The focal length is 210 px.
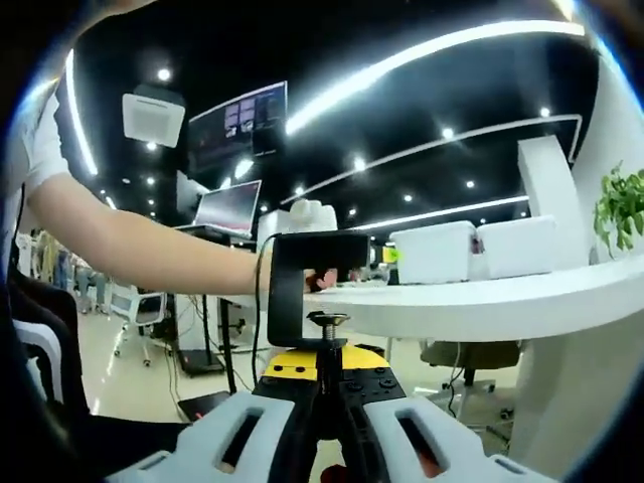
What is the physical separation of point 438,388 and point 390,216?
4624mm

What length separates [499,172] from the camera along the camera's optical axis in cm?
324.2

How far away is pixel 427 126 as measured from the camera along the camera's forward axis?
2.635 metres

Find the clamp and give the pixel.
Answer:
[286,292]

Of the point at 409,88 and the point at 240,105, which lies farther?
the point at 409,88

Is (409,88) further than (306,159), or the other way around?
(306,159)

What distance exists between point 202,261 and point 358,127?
3.257 metres

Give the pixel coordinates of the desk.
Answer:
(483,297)

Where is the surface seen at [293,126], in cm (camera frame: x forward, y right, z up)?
(235.3, -50.2, 146.0)

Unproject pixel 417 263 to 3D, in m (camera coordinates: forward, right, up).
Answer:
(1.010, 0.420, -0.102)

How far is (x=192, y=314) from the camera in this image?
151.5 cm

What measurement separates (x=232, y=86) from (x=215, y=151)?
1.999 meters

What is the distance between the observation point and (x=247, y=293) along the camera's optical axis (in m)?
0.268

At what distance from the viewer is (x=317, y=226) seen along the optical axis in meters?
0.320

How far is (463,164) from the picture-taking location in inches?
132.57

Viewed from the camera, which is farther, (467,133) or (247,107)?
(467,133)

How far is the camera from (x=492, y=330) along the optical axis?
0.092m

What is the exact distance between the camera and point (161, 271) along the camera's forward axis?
0.187 meters

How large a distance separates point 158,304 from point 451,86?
3842 millimetres
